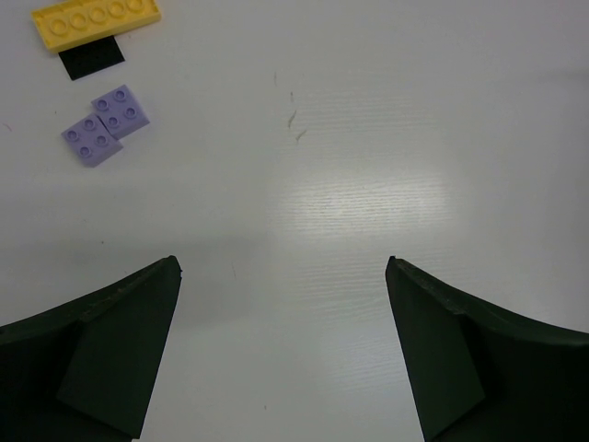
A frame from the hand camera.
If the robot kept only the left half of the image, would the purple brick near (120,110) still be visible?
yes
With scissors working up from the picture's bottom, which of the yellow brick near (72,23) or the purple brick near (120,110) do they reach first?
the purple brick
